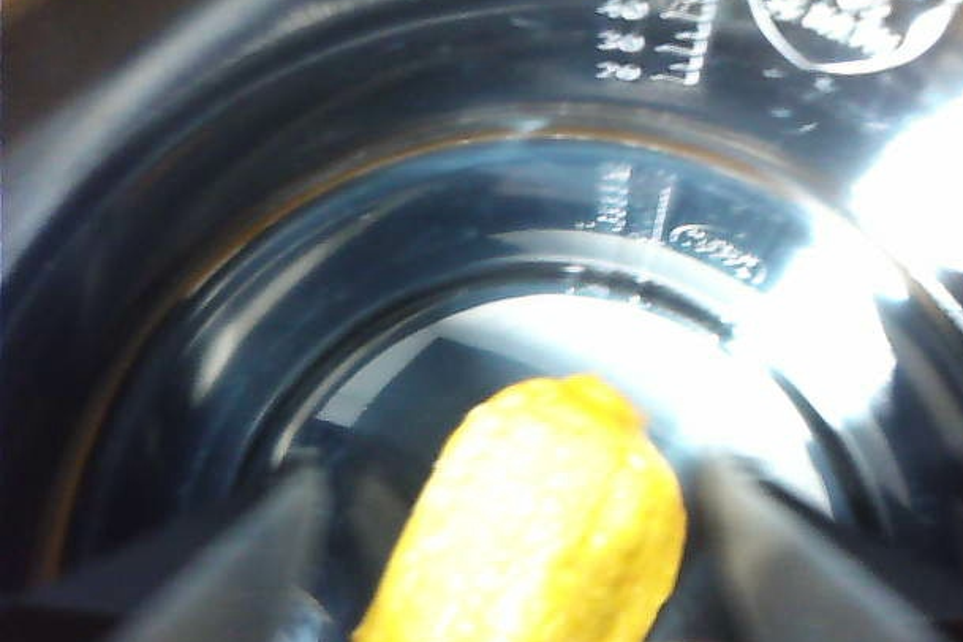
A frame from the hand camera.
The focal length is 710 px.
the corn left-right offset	right: 0.003 m
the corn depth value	0.095 m
